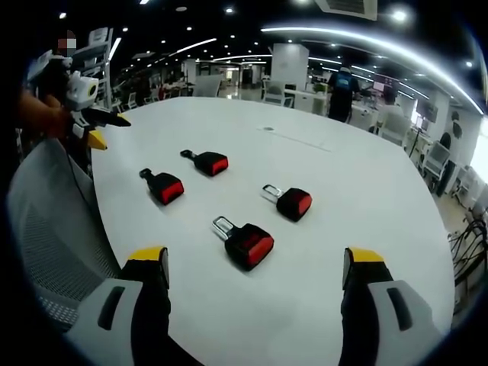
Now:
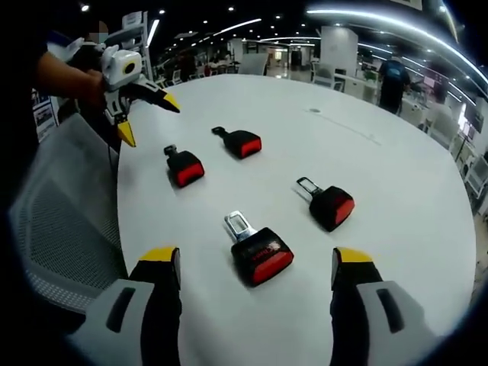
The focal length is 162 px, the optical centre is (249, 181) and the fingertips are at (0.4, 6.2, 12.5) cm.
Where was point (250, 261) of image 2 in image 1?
[242, 250]
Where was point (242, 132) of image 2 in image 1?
[209, 153]
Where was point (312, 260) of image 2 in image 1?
[287, 244]
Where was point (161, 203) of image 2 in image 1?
[150, 219]
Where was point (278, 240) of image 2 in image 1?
[260, 230]
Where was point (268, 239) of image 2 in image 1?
[252, 231]
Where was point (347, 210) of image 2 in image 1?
[307, 203]
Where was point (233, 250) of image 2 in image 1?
[226, 245]
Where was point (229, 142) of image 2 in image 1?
[199, 162]
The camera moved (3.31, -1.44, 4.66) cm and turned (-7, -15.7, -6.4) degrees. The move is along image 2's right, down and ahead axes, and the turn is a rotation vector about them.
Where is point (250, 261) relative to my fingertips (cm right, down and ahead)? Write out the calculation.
Same point in image 1: (242, 250)
Lens distortion: too large to triangulate
Depth by eye ≈ 13.1 cm
Right of the camera ≈ 0.1 cm
Down from the camera ≈ 7.2 cm
Offset = (right, down, depth) − fingertips = (0.1, 7.2, 13.1) − (0.4, 6.2, 12.5) = (-0.3, 1.0, 0.6) cm
Between the fingers? maybe
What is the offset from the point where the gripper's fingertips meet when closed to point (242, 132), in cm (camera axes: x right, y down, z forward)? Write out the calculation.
Same point in image 1: (209, 153)
Lens distortion: small
With the camera's turn undone = (209, 153) rotated by (7, 15.7, 6.4) degrees = (258, 131)
Disparity in x = 258 − 242 = 16 px
Pixels from centre = 258 − 249 = 9 px
Depth = (focal length × move right − pixels from centre × move ahead) / disparity = (162 × 3.31 − 9 × 4.66) / 16 = (536.22 − 41.94) / 16 = 494.28 / 16 = 30.9 cm
Right of the camera ≈ -1.4 cm
Down from the camera ≈ -9.6 cm
Offset = (right, down, depth) − fingertips = (-1.4, -9.6, 30.9) − (0.4, 6.2, 12.5) = (-1.8, -15.8, 18.4) cm
Between the fingers? no
